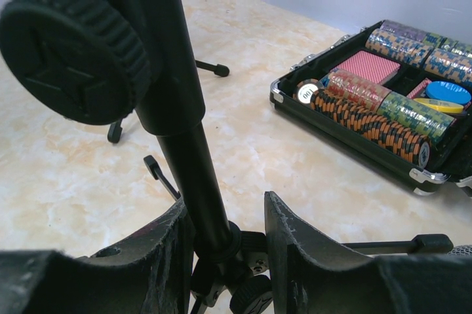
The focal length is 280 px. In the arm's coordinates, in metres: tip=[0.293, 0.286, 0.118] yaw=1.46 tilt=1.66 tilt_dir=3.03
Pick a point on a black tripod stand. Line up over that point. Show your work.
Black tripod stand: at (219, 69)
Going straight down, the gripper lands at: (233, 280)
Error right in the image ~ -0.024 m
Error up in the image ~ 0.296 m
Image right, in the arm's axes = (cos(yaw), sin(yaw)) = (cos(1.46), sin(1.46)) = (0.111, 0.994)
Image up, in the arm's axes = (-sin(yaw), cos(yaw)) = (-0.994, 0.111)
Move = error right * image right + error up * image up = -0.024 * (0.111, 0.994) + 0.296 * (-0.994, 0.111) = (-0.297, 0.009) m
Target = tip + move = (0.293, 0.286) + (-0.297, 0.009) = (-0.004, 0.295) m
Length of the move = sqrt((-0.297)**2 + 0.009**2) = 0.297 m
Lined up already (within 0.02 m)? 0.297 >= 0.02, so no
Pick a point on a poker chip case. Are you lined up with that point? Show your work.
Poker chip case: at (461, 163)
Going straight down, the gripper lands at: (233, 280)
Error right in the image ~ 0.205 m
Error up in the image ~ 0.085 m
Image right, in the arm's axes = (cos(yaw), sin(yaw)) = (cos(1.46), sin(1.46)) = (0.111, 0.994)
Image up, in the arm's axes = (-sin(yaw), cos(yaw)) = (-0.994, 0.111)
Move = error right * image right + error up * image up = 0.205 * (0.111, 0.994) + 0.085 * (-0.994, 0.111) = (-0.062, 0.213) m
Target = tip + move = (0.293, 0.286) + (-0.062, 0.213) = (0.231, 0.499) m
Length of the move = sqrt((-0.062)**2 + 0.213**2) = 0.222 m
Lined up (within 0.02 m)? 0.222 >= 0.02, so no
